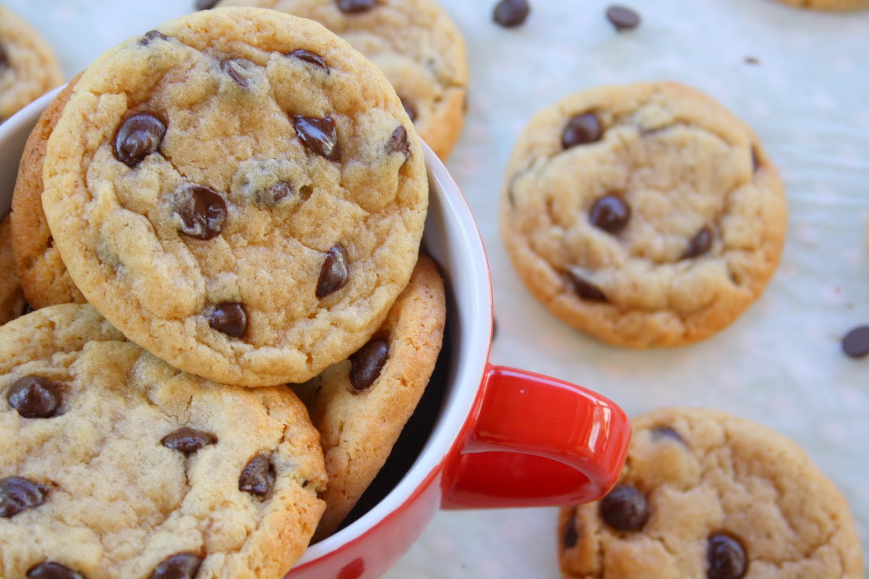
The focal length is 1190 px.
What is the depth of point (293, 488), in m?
0.207
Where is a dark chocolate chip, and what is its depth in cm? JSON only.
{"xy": [188, 440], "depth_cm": 21.0}
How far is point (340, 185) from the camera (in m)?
0.226
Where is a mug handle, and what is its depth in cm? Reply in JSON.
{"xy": [536, 444], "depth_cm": 22.9}
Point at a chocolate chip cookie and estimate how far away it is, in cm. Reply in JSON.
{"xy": [238, 195], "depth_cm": 21.9}
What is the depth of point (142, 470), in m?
0.207
